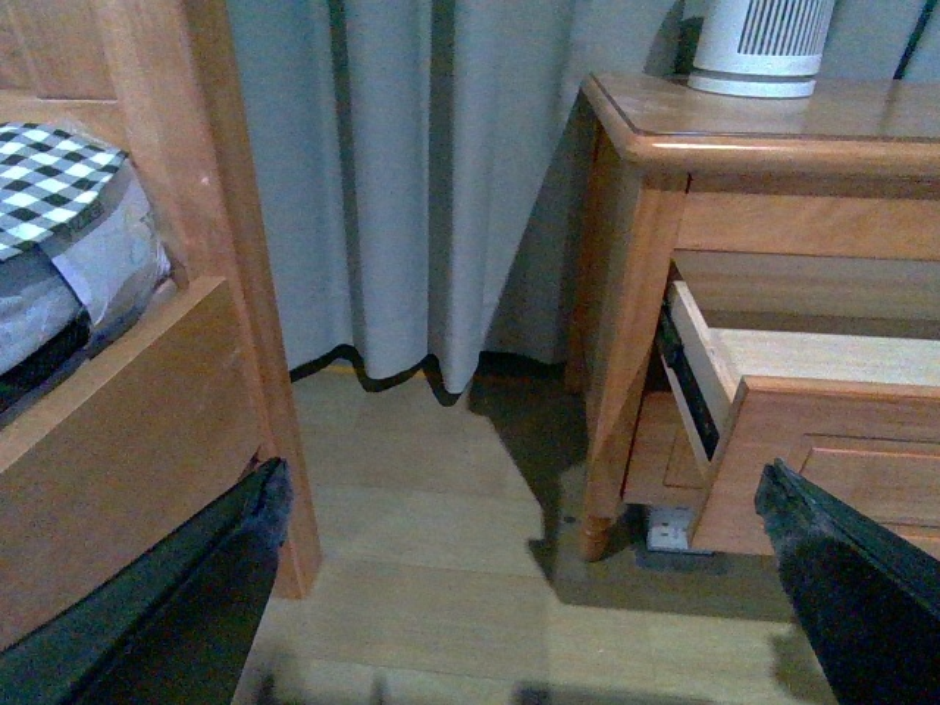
Along where the gripper points, the separation between its tips and the drawer seen at (843, 407) is 20.3 centimeters.
The left/right displacement of the drawer seen at (843, 407) relative to the tool tip is 21.1 centimeters right.
